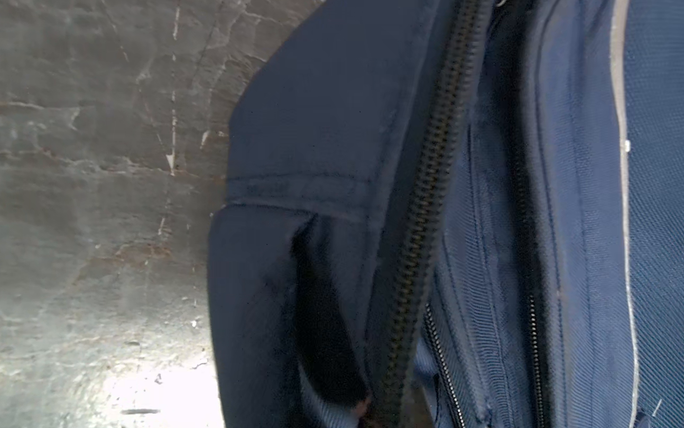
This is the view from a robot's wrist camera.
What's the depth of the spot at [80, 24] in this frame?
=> 4.5 inches
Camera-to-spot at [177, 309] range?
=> 5.3 inches
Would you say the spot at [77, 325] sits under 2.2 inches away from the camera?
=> no
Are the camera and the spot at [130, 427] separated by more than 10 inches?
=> no
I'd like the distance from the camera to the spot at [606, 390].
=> 4.6 inches
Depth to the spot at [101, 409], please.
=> 5.2 inches
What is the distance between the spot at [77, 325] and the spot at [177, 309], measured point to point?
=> 1.1 inches
